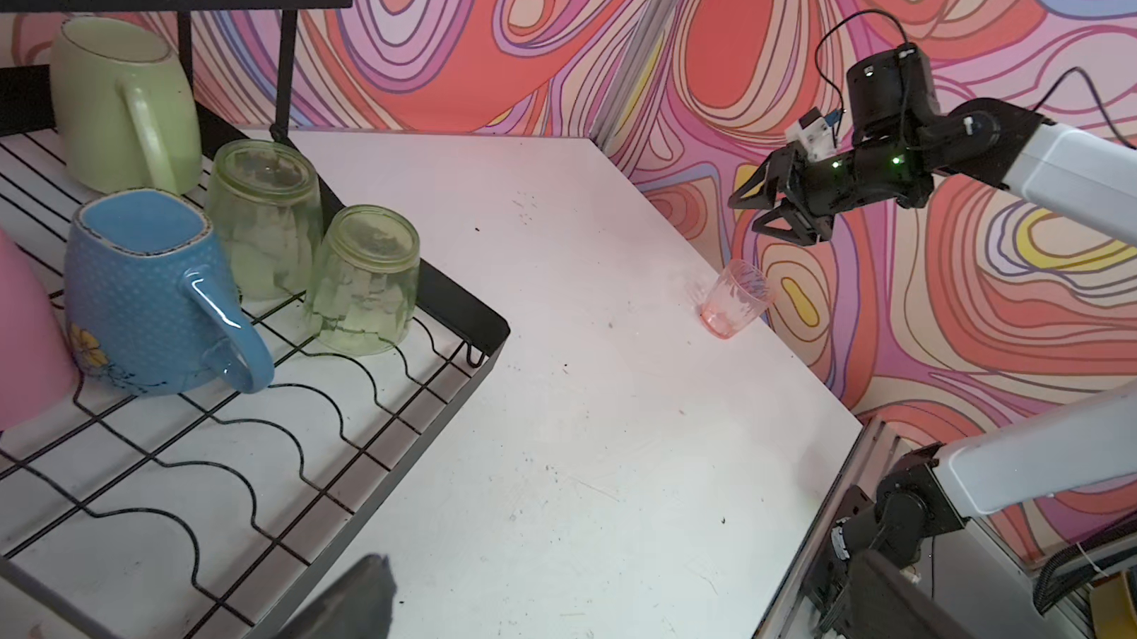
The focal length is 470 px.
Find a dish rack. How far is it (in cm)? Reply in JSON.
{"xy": [171, 517], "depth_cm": 27.4}
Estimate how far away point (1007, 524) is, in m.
0.701
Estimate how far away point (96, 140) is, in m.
0.347
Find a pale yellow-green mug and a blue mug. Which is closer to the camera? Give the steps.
Pale yellow-green mug: at (124, 104), depth: about 33.9 cm
Blue mug: at (161, 331), depth: about 27.6 cm
Depths: 27.6 < 33.9
Closer to the camera: blue mug
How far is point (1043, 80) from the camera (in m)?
0.574
